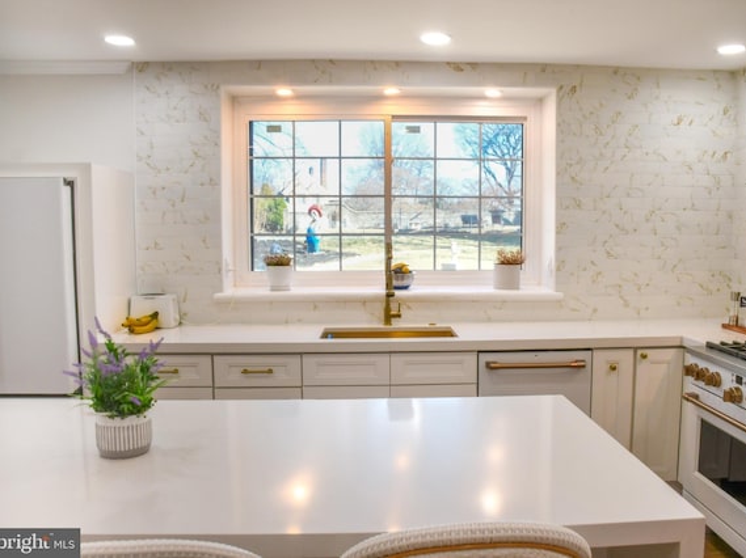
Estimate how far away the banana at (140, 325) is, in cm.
295.1
